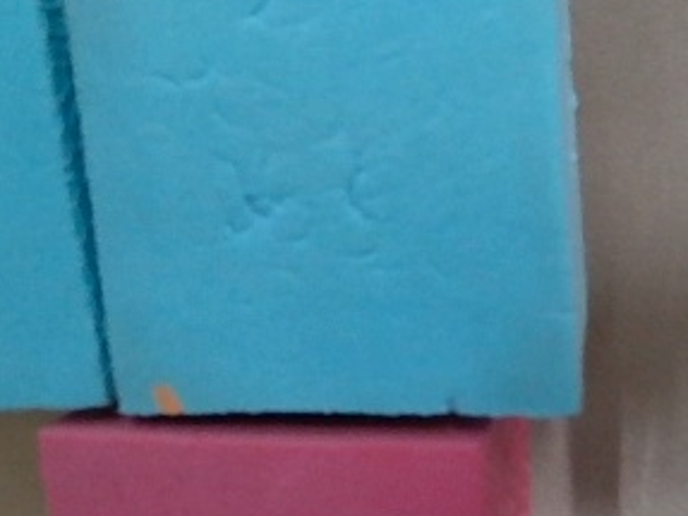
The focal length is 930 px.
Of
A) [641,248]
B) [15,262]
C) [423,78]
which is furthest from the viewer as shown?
[641,248]

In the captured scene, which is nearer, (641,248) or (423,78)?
(423,78)

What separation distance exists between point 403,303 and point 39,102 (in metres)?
0.051

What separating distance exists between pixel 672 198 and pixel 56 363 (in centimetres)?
9.9

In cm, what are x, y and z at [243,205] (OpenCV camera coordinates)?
(-1.1, -0.6, 10.7)

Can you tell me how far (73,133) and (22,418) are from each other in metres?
0.094

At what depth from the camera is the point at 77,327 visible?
0.389 feet

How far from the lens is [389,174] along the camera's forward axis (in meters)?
0.102

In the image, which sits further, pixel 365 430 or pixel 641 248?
pixel 641 248

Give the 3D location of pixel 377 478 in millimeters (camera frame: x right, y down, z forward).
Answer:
(4, 26, 109)

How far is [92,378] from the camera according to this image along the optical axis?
119 mm

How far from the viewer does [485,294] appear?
102mm

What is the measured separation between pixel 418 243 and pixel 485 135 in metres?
0.014

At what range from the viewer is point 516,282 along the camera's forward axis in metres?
0.101

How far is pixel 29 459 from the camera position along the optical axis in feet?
0.631

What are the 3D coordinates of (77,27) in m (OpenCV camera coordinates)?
(-0.031, -0.027, 0.109)

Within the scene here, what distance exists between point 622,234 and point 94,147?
0.088 m

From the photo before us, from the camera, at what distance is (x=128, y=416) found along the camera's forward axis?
0.121m

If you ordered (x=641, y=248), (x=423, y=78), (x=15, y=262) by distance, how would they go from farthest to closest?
(x=641, y=248) > (x=15, y=262) > (x=423, y=78)

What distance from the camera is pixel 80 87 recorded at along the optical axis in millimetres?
111

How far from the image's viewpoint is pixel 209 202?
108 millimetres
